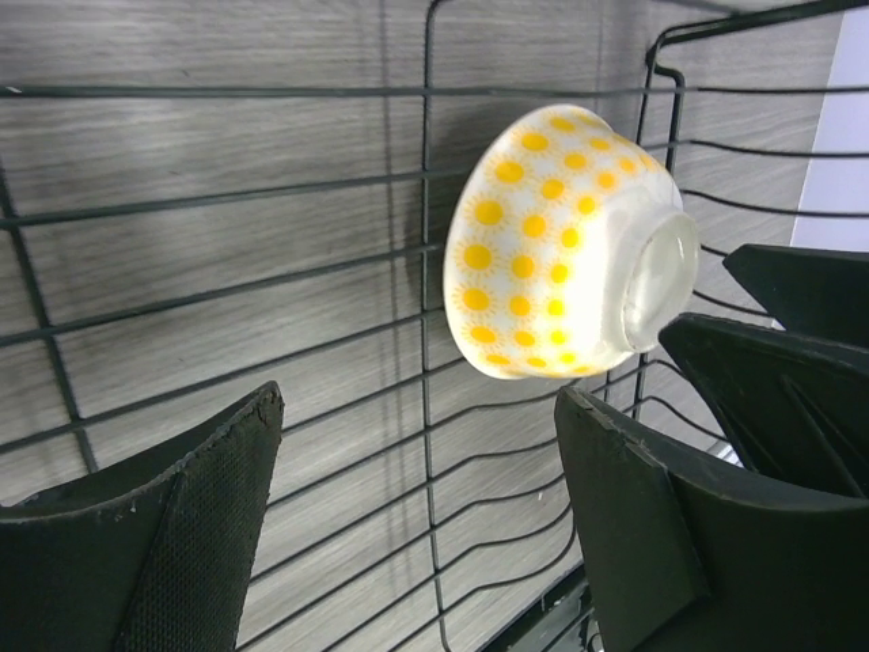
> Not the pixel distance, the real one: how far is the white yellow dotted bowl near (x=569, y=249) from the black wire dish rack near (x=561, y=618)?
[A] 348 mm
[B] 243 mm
A
